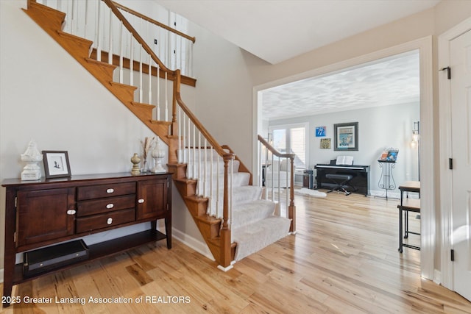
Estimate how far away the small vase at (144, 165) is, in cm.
265.8
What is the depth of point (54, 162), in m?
1.997
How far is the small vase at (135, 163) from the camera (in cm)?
239.5
